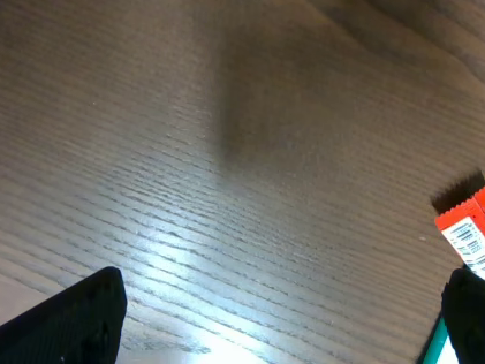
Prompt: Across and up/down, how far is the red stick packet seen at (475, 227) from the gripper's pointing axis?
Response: 3.9 inches to the right and 1.7 inches down

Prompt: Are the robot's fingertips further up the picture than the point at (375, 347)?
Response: yes

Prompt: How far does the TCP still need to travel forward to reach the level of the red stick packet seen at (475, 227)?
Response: 3.3 inches

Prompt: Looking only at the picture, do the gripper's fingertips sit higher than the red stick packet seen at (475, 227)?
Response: no

